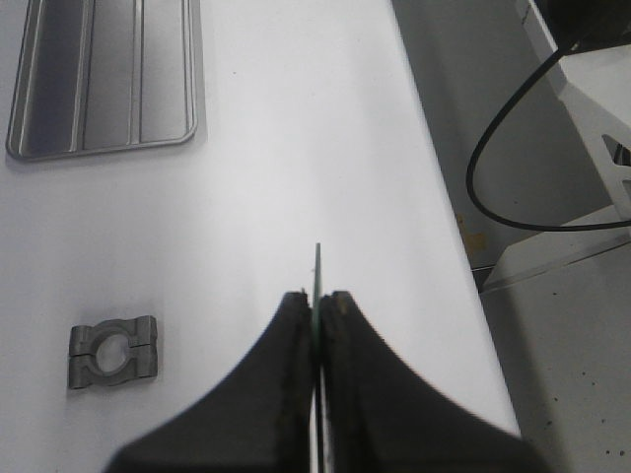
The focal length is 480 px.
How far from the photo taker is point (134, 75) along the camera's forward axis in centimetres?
39.6

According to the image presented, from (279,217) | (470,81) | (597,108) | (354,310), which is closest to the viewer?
(354,310)

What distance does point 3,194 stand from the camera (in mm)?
353

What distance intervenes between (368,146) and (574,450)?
20.07 inches

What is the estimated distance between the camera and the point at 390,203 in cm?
35.2

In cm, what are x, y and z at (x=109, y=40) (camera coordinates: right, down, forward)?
(-17.2, -14.7, 40.9)

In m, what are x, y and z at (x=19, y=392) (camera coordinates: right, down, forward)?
(-0.181, 0.107, 0.299)

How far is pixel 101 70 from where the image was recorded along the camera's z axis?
0.40m

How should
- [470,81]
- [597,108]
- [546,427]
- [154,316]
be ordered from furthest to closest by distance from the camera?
[470,81]
[546,427]
[597,108]
[154,316]

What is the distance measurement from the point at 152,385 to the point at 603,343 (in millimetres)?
522

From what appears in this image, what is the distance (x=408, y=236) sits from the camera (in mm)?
342

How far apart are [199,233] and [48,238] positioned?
10.3cm

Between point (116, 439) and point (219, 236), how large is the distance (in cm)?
13.7

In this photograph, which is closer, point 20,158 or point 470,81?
point 20,158

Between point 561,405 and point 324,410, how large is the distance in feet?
2.03

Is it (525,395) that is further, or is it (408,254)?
(525,395)

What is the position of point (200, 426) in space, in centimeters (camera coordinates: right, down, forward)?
(-1.4, 2.6, 6.1)

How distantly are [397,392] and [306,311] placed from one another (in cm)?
3.4

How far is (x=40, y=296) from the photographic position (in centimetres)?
32.4

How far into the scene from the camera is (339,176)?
0.36 meters

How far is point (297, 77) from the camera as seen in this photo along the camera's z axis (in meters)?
0.40

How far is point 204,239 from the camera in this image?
1.121 ft

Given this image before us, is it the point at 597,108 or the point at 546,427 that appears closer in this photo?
the point at 597,108
